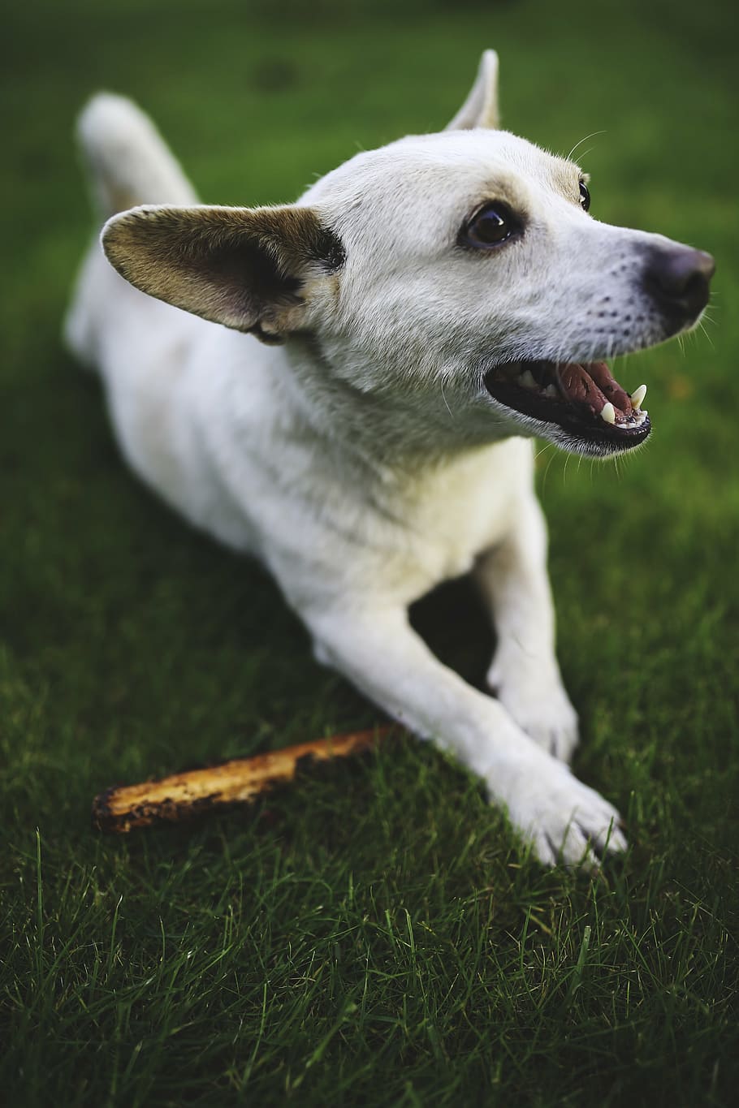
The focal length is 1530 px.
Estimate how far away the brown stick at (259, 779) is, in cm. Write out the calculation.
Edge pixels: (93, 811), (388, 738)
Real span ≈ 12.8 cm
Span in the image = √((388 − 93)² + (811 − 738)²) = 304 px
Distance from the camera = focal length × real span / span in the image = 1530 × 12.8 / 304 = 64.4 cm
